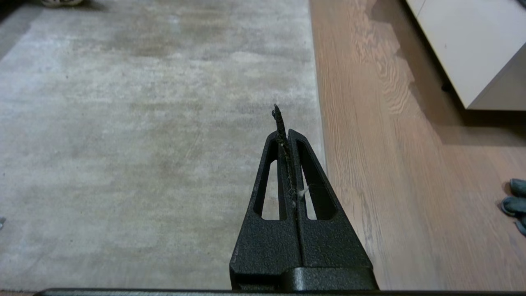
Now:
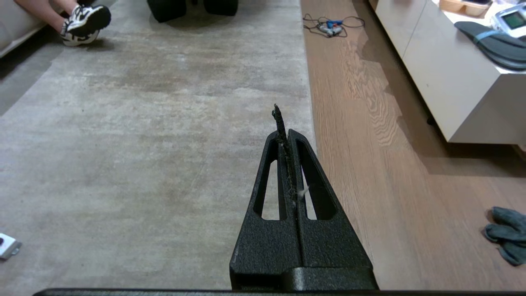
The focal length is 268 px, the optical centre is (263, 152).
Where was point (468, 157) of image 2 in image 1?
[485, 126]
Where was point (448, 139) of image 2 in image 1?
[466, 106]
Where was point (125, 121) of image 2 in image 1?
[114, 88]
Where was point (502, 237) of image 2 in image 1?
[520, 210]
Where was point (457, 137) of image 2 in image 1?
[476, 104]
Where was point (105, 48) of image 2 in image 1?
[89, 9]
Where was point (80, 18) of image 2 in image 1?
out of view
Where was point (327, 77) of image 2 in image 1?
[333, 40]
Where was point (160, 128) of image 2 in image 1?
[152, 95]
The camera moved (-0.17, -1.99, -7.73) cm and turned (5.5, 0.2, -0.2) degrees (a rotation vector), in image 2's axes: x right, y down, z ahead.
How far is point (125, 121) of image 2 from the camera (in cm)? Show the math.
Match in image 1: (114, 88)
Lens distortion: small
Without the rotation = (114, 88) rotated by (-5.5, -0.2, 0.2) degrees = (116, 114)
Disparity in x = 116 - 125 = -9 px, too small to triangulate
Estimated depth ~ 119.3 cm
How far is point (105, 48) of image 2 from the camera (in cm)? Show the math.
Match in image 1: (89, 9)
Lens distortion: small
Without the rotation = (89, 9) rotated by (-5.5, -0.2, 0.2) degrees = (96, 40)
Disparity in x = 96 - 105 = -9 px, too small to triangulate
Estimated depth ~ 159.6 cm
